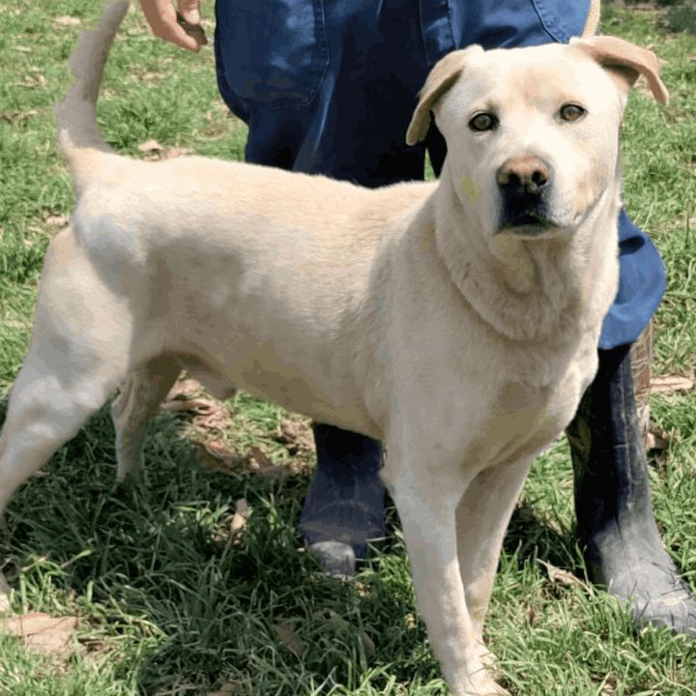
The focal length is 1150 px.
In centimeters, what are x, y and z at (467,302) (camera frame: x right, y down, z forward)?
(27, -10, 260)

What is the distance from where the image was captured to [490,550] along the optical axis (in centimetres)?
298

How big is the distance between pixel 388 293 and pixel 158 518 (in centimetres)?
123

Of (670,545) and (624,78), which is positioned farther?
(670,545)

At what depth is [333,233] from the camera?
9.51ft

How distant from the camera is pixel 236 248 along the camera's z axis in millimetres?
2934

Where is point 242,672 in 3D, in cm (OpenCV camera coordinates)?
(-28, 85, 302)

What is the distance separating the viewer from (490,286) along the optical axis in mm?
2562

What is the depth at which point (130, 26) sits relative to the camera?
897cm

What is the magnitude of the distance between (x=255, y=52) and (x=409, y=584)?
5.09ft

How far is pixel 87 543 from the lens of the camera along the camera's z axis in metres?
3.45

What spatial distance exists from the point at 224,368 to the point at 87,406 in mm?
385

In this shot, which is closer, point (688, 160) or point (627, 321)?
point (627, 321)

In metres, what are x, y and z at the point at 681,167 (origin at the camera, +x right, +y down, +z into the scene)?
(1.71, -0.93, 5.89)

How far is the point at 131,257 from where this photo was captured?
2951 millimetres

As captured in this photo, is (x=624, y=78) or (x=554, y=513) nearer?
(x=624, y=78)

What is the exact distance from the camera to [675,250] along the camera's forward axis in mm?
4895

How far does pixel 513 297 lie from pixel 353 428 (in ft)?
2.28

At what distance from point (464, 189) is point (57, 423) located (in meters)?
1.34

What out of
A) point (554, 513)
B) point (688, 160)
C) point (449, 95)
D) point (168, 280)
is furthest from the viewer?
point (688, 160)

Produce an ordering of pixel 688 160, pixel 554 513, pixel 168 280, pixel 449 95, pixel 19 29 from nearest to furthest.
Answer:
pixel 449 95 → pixel 168 280 → pixel 554 513 → pixel 688 160 → pixel 19 29

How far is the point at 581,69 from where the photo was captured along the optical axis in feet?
7.99

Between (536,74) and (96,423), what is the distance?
7.44ft
